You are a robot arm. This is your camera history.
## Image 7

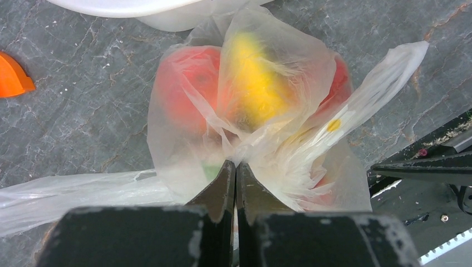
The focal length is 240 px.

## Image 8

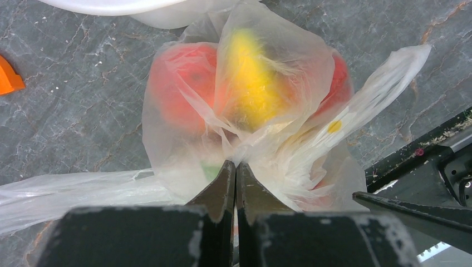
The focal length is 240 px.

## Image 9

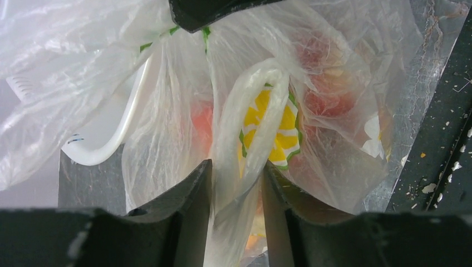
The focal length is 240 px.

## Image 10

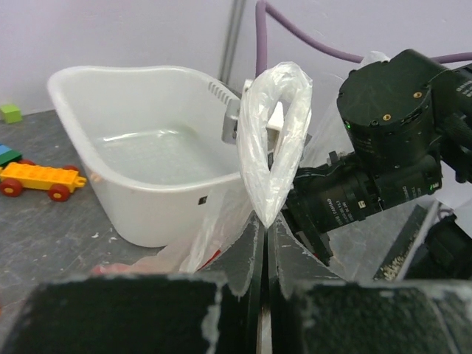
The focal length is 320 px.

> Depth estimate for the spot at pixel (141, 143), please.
68.0 cm
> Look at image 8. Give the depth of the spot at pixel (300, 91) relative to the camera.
17.5 cm
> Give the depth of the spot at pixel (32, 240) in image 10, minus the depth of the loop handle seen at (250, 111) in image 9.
33.5 cm
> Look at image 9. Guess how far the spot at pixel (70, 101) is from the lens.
10.4 cm
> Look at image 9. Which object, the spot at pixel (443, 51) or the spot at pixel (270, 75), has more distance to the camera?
the spot at pixel (443, 51)
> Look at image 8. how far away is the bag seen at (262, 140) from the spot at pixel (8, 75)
29.8 cm
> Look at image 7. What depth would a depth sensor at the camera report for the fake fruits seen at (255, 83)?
17.4 cm
